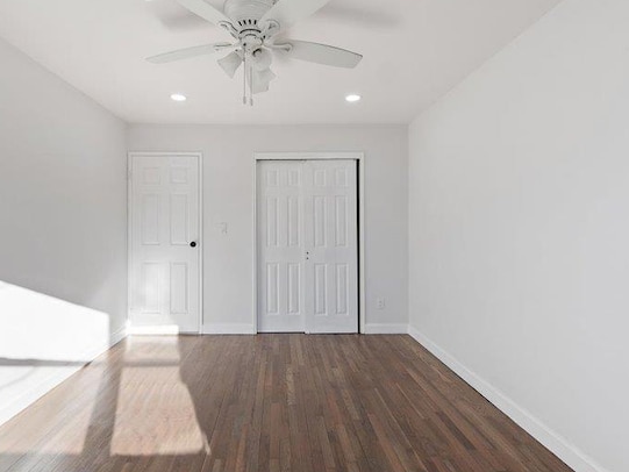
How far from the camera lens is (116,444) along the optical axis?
7.65 ft

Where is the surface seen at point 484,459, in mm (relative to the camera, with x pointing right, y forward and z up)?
(916, 2141, -1202)

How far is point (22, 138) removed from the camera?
285cm

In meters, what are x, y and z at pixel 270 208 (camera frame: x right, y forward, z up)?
(-0.53, 4.74, 0.33)

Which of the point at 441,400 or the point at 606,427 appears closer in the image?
the point at 606,427

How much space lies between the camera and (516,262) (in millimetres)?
2539

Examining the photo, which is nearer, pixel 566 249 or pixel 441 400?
pixel 566 249

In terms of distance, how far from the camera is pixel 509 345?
8.57 ft

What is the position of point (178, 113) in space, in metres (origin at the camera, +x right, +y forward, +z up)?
(-1.45, 4.21, 1.31)

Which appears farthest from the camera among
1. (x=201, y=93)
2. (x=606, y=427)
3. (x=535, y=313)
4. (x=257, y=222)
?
(x=257, y=222)

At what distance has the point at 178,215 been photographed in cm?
469

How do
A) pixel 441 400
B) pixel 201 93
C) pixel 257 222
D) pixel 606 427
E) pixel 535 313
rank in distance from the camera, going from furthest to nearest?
pixel 257 222
pixel 201 93
pixel 441 400
pixel 535 313
pixel 606 427

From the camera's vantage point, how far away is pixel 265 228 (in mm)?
4749

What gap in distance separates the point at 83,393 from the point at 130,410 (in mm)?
583

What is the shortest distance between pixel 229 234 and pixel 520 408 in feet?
11.0

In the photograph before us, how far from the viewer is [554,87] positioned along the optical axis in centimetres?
214

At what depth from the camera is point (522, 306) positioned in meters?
2.48

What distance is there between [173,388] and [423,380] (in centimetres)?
198

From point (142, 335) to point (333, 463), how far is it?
328cm

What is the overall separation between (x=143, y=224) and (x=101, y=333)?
4.20ft

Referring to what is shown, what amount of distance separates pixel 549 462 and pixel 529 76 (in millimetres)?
2202

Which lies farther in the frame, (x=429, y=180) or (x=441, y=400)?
(x=429, y=180)

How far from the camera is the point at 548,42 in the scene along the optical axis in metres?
2.18
